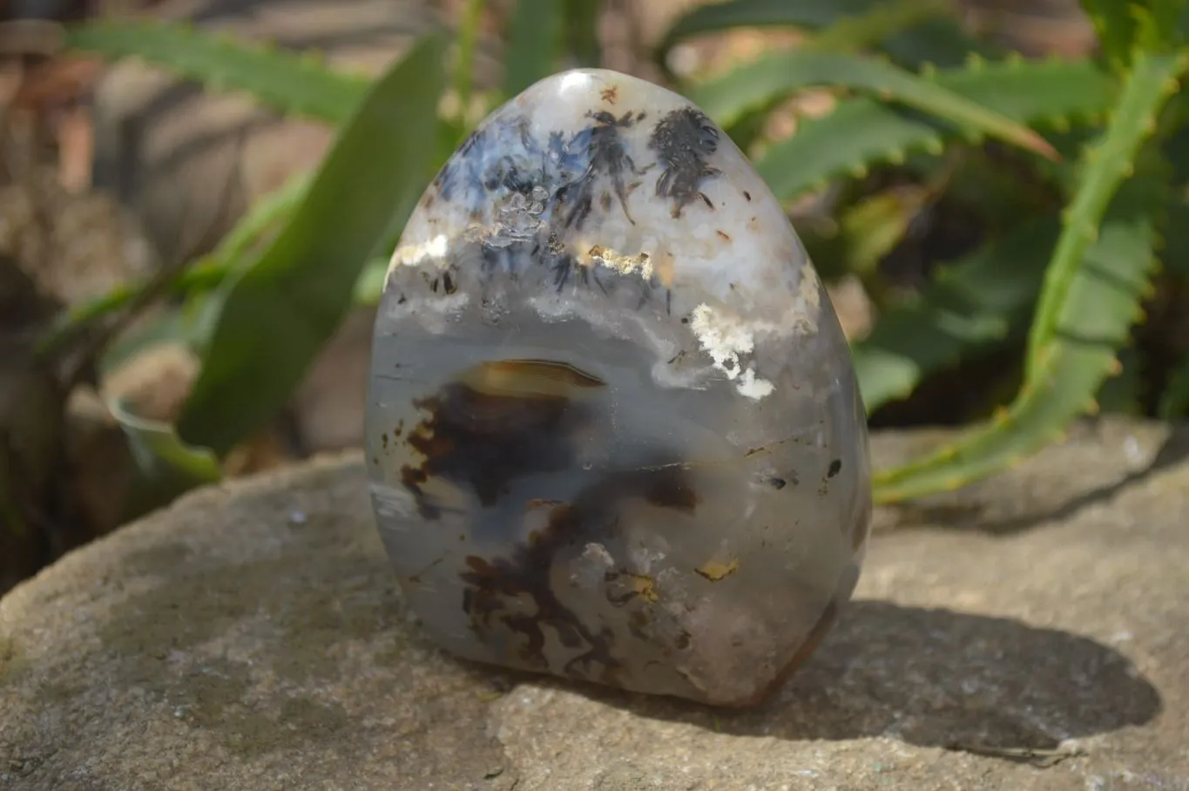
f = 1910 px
Q: How much jaw opening does the dendritic agate free form at column 615, row 403 require?
A: I'd put it at 71 millimeters.
